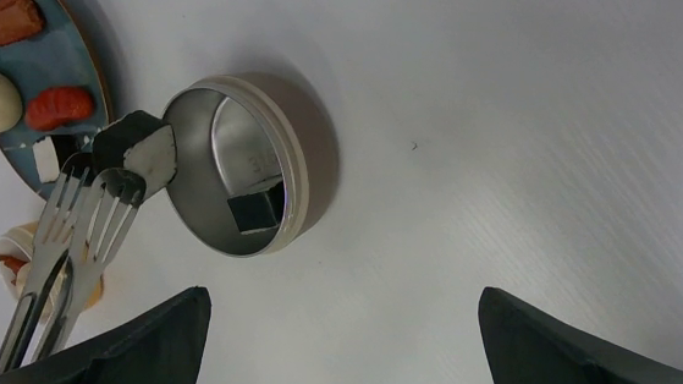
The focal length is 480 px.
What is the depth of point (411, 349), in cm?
33.8
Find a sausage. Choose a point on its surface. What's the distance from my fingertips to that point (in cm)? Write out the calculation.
Where the fingertips would meet: pixel (342, 295), depth ≈ 14.9 cm
Sausage: pixel (59, 105), depth ≈ 39.4 cm
Ahead = object depth − fingertip depth = 39.4 − 14.9 = 24.5 cm
Right of the fingertips ≈ -23.9 cm
Down from the fingertips ≈ -12.5 cm
Straight-line distance = √(ahead² + right² + down²) = √(24.5² + (-23.9)² + (-12.5)²) = 36.4 cm
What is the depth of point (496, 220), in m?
0.269
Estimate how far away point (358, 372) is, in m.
0.374
